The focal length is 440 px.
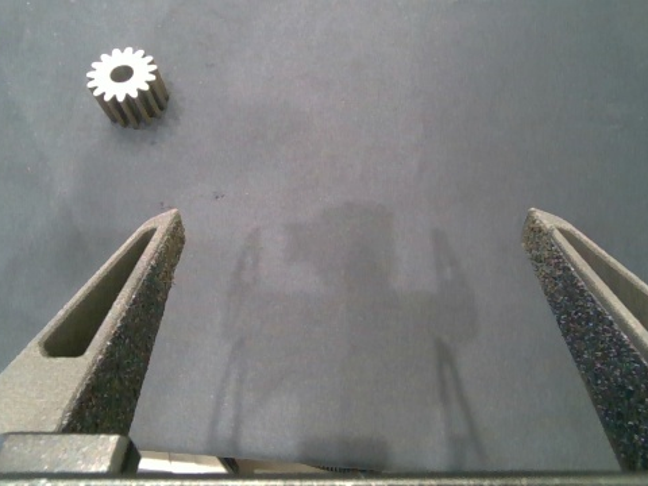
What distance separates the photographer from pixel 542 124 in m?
0.280

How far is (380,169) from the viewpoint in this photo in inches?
10.42

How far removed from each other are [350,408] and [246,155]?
0.156m

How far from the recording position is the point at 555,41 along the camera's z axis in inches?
12.12

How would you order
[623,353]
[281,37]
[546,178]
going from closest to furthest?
1. [623,353]
2. [546,178]
3. [281,37]

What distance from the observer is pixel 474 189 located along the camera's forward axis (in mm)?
260

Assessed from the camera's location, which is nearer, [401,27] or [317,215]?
[317,215]

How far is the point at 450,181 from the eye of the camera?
0.860ft

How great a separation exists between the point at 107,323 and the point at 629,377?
99 millimetres

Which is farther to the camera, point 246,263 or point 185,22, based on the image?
point 185,22

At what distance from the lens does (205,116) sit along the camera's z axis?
278mm

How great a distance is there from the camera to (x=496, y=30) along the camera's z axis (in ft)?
1.020

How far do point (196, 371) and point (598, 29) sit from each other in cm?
35.0

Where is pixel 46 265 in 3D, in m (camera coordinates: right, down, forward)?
(-0.154, 0.012, 0.238)

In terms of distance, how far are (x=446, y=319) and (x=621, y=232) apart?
4.60 inches

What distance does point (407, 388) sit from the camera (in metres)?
0.216

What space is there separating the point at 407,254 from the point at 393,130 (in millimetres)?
83

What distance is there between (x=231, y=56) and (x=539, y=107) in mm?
207

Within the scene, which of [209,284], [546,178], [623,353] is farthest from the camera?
[546,178]

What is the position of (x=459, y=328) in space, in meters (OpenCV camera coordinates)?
(0.070, 0.044, 0.228)

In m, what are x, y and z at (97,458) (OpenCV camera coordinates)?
(-0.031, 0.030, 0.060)

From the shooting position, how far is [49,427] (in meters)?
0.064

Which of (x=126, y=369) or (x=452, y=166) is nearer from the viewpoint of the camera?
(x=126, y=369)
